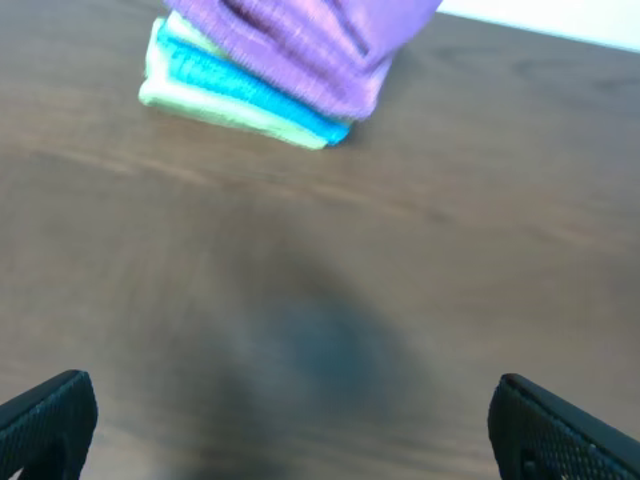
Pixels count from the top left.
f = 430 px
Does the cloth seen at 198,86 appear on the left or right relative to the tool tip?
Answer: Left, no doubt.
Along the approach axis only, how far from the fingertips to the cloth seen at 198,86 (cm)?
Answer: Looks like 27.3 cm.
